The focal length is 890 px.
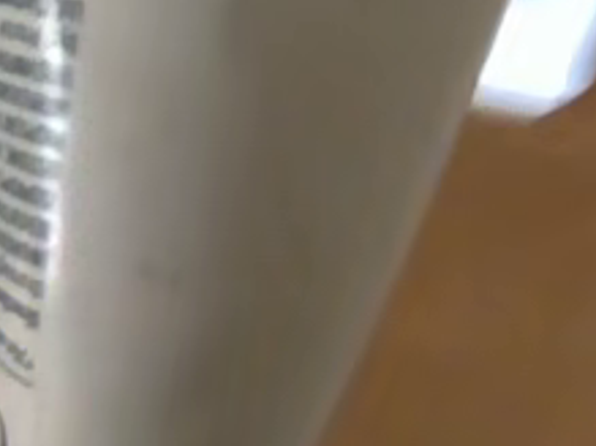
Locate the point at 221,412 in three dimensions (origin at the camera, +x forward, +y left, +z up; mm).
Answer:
(67, 6, -14)

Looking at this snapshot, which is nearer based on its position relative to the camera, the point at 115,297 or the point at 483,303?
the point at 115,297

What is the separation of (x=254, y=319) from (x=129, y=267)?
10mm

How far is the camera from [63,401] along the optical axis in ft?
0.212

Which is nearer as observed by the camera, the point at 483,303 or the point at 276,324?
the point at 276,324

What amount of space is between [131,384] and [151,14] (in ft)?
0.087

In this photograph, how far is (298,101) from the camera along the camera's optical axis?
65 mm

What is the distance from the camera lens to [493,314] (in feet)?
1.311

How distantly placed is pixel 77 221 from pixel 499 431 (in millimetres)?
349

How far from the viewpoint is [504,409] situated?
1.275 ft

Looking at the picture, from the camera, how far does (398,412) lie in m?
0.395

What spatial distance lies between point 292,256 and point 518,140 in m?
0.364

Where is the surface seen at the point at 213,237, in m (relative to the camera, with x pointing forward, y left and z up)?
(0.064, 0.006, -0.001)

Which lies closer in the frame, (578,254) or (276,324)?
(276,324)

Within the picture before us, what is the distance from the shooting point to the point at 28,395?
6.6 centimetres

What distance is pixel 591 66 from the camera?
420 millimetres

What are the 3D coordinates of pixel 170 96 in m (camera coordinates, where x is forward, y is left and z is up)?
(0.061, 0.009, 0.009)

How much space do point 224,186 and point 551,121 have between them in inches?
14.66

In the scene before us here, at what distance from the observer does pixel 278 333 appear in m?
0.069

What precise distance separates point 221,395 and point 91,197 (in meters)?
0.018

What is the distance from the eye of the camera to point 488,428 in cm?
38.8
